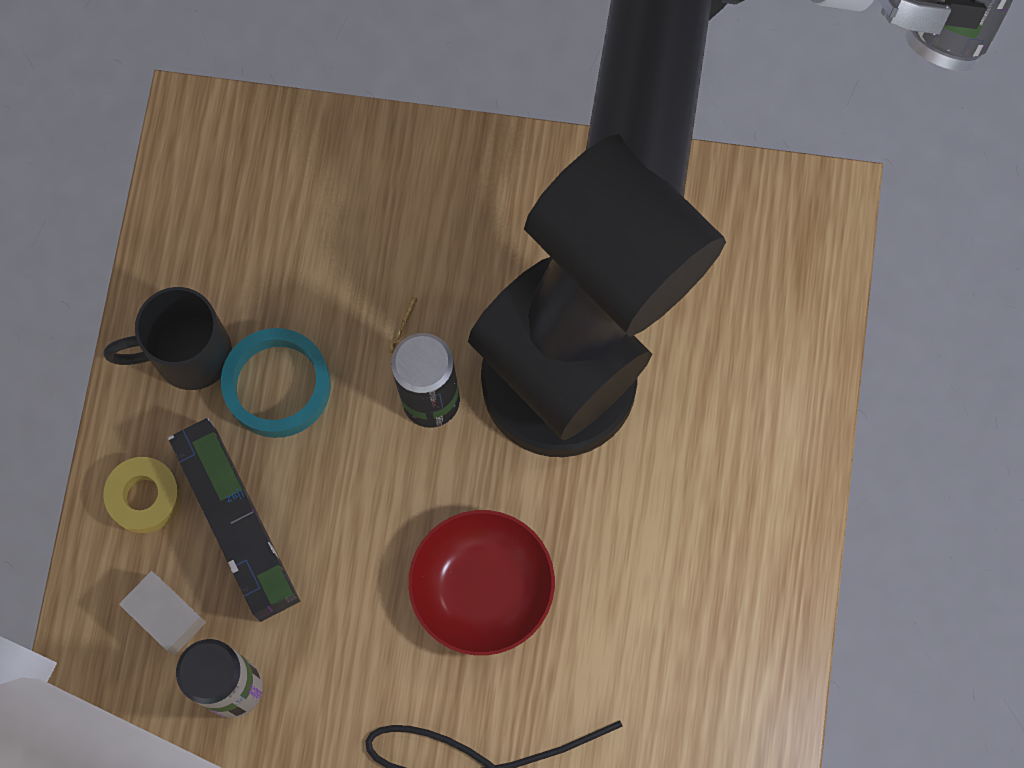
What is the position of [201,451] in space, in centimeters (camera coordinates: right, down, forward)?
(-27.6, 6.0, 168.9)

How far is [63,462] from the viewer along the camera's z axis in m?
2.71

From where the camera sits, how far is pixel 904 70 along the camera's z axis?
2.85 meters

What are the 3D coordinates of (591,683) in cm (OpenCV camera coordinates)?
(7.0, 26.4, 167.6)

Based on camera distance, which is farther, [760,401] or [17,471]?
[17,471]

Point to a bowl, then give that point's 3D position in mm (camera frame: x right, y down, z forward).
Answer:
(481,582), at (-27, 177, 1697)

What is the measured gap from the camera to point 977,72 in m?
2.84

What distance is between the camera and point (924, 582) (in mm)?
2646

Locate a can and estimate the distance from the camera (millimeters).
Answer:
[219,678], 1549 millimeters

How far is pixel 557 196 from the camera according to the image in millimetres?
1457

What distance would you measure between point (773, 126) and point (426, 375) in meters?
1.35

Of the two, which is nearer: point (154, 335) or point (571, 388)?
point (571, 388)

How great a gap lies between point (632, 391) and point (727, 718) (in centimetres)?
30.1

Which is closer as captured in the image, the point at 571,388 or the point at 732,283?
the point at 571,388

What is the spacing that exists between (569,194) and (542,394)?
209mm

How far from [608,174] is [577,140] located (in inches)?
14.33

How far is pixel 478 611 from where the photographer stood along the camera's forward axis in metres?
1.69

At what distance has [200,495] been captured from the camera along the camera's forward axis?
1679 millimetres

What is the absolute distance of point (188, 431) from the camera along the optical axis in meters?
1.69
